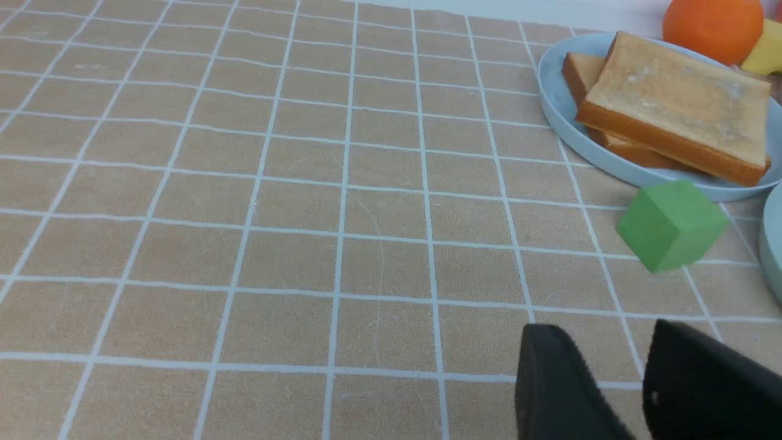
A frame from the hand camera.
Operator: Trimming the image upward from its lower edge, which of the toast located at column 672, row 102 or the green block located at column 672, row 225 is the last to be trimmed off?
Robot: the toast
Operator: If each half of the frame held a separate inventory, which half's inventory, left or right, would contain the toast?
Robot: right
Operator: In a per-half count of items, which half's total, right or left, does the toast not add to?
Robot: left
